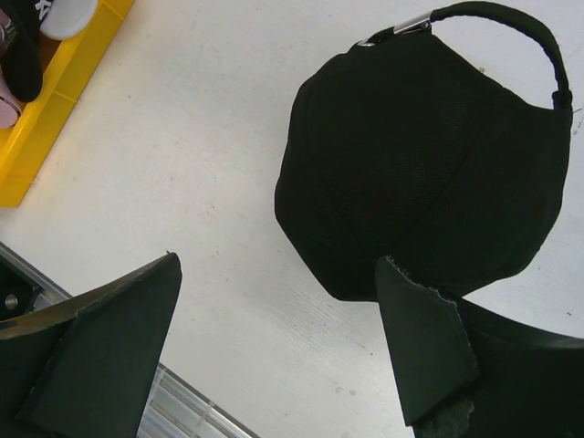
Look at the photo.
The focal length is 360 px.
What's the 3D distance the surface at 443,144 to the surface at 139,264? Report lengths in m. About 0.407 m apart.
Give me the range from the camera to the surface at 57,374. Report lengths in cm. Approximately 7.3 cm.
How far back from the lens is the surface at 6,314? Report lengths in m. It's 0.479 m away.
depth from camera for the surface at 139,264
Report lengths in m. Approximately 0.454 m.
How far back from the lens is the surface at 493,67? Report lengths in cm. 38.0 cm, roughly.
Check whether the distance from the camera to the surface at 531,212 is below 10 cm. nope
